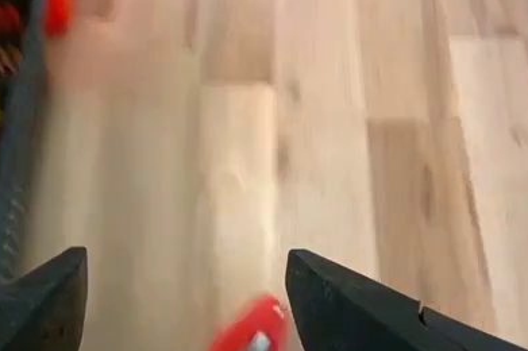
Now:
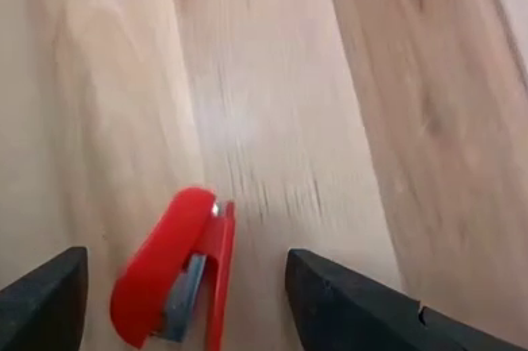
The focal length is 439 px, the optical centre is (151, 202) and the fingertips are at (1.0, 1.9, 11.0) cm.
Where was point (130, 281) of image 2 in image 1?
[217, 344]
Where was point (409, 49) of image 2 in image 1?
[415, 240]
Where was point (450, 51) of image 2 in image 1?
[441, 248]
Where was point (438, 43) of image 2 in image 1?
[434, 240]
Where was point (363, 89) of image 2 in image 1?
[382, 258]
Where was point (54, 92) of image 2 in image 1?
[191, 219]
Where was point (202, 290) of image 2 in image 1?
out of view
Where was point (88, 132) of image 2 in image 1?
[207, 248]
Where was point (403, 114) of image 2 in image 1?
[404, 279]
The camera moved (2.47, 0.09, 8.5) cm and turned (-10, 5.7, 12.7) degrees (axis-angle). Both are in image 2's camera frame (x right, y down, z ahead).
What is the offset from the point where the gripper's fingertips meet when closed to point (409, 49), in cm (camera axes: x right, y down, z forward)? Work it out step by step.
In image 1: (415, 240)
Lens distortion: small
With the camera's turn undone = (415, 240) rotated by (10, -5.7, -12.7) degrees = (355, 112)
Disparity in y = 112 − 49 = 63 px
Pixels from centre = 112 − 202 = -90 px
Depth = (focal length × move down − pixels from centre × move ahead) / disparity = (439 × 0.09 − (-90) × 8.5) / 63 = (39.51 − (-765)) / 63 = 804.51 / 63 = 12.8 cm
Right of the camera = (x − centre x) × depth / focal length = (409 − 151) × 12.8 / 439 = 7.5 cm
Down from the camera = (y − centre y) × depth / focal length = (49 − 202) × 12.8 / 439 = -4.5 cm
Offset = (right, down, depth) − fingertips = (7.5, -4.5, 12.8) − (1.0, 1.9, 11.0) = (6.5, -6.4, 1.8) cm
Would closing now pinch that exact spot? no
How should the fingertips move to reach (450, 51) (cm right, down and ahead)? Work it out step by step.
In image 1: (441, 248)
Lens distortion: small
With the camera's turn undone = (441, 248) rotated by (10, -5.7, -12.7) degrees = (379, 114)
Disparity in x = 379 − 450 = -71 px
Pixels from centre = 379 − 151 = 228 px
Depth = (focal length × move right − pixels from centre × move ahead) / disparity = (439 × 2.47 − 228 × 8.5) / (-71) = (1084.33 − 1938) / (-71) = -853.67 / (-71) = 12.0 cm
Right of the camera ≈ 8.3 cm
Down from the camera ≈ -4.2 cm
Offset = (right, down, depth) − fingertips = (8.3, -4.2, 12.0) − (1.0, 1.9, 11.0) = (7.3, -6.1, 1.0) cm
Would closing now pinch that exact spot? no
